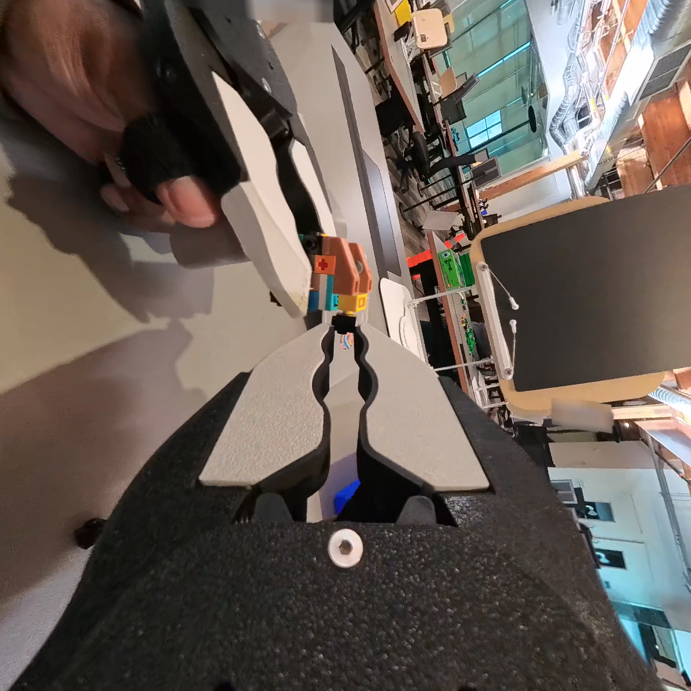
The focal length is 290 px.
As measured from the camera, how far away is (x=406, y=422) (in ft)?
0.259

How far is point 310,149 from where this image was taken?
176mm

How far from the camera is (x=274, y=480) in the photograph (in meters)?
0.065

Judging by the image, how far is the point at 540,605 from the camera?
0.145 ft

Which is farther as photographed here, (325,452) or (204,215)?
(204,215)

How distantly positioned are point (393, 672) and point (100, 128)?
0.223 metres

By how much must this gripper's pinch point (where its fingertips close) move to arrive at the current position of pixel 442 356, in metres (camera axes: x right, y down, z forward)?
(0.628, 0.077, 1.737)

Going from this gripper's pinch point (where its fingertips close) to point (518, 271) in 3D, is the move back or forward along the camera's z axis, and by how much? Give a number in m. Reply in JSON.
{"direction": "forward", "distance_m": 0.373}

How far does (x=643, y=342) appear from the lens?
0.469 meters

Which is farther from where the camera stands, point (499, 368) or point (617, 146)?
point (617, 146)

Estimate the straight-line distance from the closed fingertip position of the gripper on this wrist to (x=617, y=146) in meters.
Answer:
6.454

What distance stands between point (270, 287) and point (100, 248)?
125 mm

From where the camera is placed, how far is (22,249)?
0.142 m

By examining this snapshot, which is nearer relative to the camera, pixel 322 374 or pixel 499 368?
pixel 322 374

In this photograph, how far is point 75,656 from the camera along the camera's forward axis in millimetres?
41

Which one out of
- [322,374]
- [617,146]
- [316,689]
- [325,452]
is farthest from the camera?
[617,146]

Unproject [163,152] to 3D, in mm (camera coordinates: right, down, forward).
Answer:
(-66, -70, 105)

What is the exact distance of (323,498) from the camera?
0.285 meters

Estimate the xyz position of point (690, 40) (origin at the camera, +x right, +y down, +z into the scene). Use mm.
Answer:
(3111, -2753, 2617)

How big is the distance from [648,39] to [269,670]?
5.021m

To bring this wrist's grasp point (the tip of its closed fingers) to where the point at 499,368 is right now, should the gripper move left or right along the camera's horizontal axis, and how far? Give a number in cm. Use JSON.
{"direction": "right", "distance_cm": 27.6}

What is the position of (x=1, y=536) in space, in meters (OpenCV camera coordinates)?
(-0.141, 0.078, 0.119)

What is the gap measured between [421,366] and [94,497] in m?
0.173

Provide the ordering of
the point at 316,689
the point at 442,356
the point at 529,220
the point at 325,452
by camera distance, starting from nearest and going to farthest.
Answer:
the point at 316,689
the point at 325,452
the point at 529,220
the point at 442,356

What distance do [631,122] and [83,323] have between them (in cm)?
602.9

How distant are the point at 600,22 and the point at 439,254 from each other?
218.40 inches

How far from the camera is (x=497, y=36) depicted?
4.956 meters
